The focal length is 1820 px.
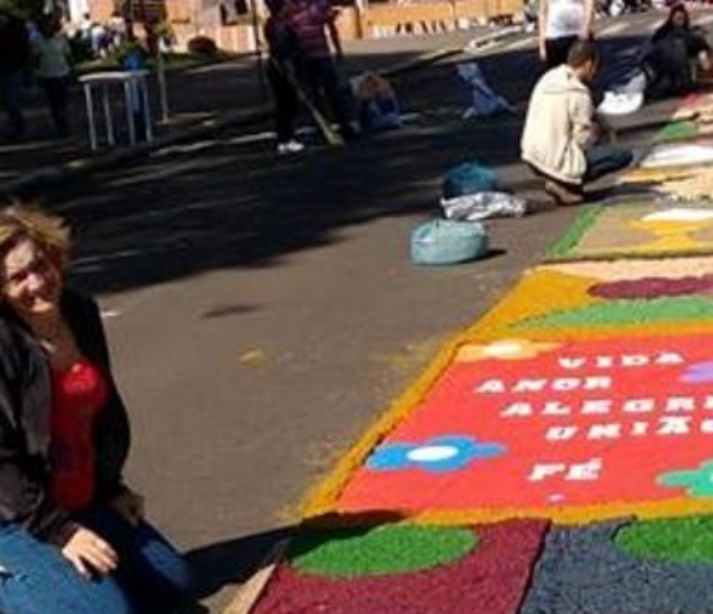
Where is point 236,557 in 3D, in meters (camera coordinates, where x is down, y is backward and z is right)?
(0.76, -5.59, -0.36)

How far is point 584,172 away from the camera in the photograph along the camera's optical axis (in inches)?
509

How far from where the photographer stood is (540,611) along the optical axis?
4767 mm

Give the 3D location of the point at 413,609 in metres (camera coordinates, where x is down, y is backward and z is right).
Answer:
(0.81, -4.88, 0.15)

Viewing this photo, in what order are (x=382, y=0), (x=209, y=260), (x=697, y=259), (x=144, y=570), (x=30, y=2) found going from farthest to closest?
(x=382, y=0) → (x=30, y=2) → (x=209, y=260) → (x=697, y=259) → (x=144, y=570)

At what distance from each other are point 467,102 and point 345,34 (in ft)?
106

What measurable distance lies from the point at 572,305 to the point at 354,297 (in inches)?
60.5

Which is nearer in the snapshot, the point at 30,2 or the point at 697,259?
the point at 697,259

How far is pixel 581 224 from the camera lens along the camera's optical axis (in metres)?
11.8

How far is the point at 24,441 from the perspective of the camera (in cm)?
496

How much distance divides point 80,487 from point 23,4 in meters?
52.4

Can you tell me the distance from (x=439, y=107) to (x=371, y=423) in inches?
671

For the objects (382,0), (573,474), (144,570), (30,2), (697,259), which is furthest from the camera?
(382,0)

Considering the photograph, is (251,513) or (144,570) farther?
(251,513)

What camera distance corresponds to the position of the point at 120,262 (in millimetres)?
12744

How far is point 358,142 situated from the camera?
1987 cm

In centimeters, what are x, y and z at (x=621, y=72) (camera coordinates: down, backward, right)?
(-322, -2482, 365)

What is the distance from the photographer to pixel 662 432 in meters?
6.41

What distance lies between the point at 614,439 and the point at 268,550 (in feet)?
4.73

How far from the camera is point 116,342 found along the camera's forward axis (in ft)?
31.3

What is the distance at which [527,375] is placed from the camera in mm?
7543

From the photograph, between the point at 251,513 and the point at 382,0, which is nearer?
the point at 251,513

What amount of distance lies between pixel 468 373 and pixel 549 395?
24.0 inches
